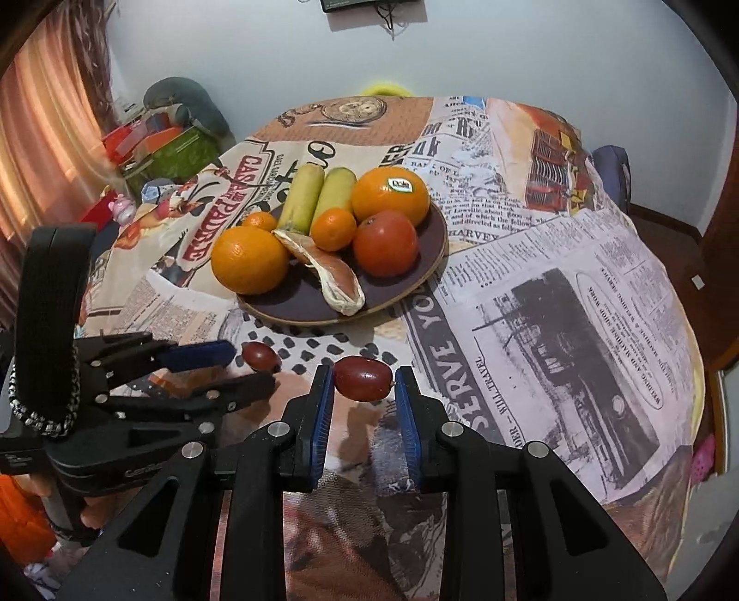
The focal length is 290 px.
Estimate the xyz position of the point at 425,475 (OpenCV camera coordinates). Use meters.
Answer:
(0.016, 0.044, 0.063)

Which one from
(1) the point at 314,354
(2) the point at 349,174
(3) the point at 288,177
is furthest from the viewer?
(3) the point at 288,177

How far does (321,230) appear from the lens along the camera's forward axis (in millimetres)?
199

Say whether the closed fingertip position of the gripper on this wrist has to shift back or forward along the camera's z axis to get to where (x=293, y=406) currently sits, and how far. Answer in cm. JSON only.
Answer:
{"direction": "back", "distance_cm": 3.8}

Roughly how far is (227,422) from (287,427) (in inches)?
4.55

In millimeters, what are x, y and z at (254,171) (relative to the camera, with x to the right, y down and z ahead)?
(-179, -225, 417)

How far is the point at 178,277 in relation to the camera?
0.926 ft

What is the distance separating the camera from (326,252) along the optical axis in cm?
20.8

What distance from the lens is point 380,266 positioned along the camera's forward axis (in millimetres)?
199

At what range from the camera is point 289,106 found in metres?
1.141

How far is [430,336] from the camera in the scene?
189mm

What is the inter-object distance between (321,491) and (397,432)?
55 mm

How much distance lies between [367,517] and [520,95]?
4.665 ft

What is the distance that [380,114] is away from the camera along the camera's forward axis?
0.461 m

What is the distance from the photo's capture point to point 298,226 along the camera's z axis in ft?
0.779

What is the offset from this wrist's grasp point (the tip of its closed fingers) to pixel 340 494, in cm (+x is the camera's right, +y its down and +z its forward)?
(-1.2, 6.6, 0.1)

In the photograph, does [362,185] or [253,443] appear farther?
[362,185]

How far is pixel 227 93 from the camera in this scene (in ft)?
3.552

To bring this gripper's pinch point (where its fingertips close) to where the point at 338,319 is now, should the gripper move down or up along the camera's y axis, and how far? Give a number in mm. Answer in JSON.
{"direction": "up", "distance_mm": 28}

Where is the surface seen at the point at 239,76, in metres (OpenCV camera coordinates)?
(-0.619, -1.167, 1.005)

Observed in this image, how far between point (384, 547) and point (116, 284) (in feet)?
1.478

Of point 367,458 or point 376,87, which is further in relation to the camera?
point 376,87

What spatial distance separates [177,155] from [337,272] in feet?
4.949

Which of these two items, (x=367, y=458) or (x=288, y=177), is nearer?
(x=367, y=458)

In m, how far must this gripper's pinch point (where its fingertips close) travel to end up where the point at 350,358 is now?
0.014

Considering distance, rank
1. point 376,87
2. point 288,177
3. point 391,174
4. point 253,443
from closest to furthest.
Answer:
1. point 253,443
2. point 391,174
3. point 288,177
4. point 376,87

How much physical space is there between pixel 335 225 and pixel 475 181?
0.207 meters
